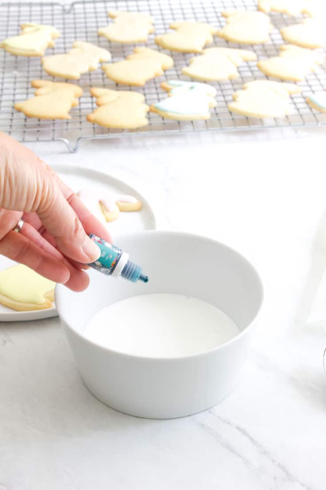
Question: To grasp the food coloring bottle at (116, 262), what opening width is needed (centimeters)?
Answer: about 1.9 centimeters

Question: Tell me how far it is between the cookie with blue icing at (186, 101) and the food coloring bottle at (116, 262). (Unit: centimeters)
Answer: about 36.7 centimeters

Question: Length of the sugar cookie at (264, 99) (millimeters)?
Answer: about 76 millimeters

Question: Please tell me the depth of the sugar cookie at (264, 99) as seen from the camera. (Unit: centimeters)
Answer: about 90.4 centimeters

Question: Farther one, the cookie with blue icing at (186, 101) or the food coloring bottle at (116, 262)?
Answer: the cookie with blue icing

